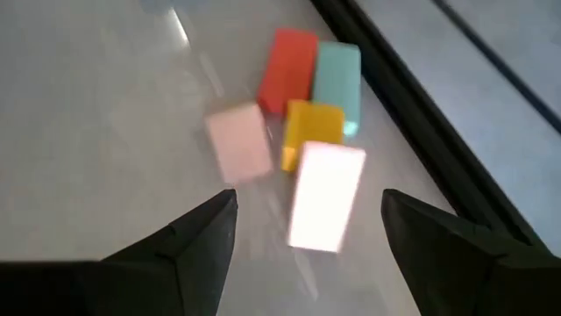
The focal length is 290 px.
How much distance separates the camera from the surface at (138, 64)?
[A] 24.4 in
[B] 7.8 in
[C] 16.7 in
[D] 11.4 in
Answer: B
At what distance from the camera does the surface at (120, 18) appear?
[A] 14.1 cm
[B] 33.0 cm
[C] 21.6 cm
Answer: C
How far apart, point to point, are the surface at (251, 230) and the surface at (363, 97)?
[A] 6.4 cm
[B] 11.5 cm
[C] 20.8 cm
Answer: B
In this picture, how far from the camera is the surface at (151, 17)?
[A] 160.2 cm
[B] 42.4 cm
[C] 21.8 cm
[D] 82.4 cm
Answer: C
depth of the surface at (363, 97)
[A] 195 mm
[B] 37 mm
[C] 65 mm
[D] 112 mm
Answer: A
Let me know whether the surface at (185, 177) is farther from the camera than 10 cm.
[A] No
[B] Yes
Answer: B
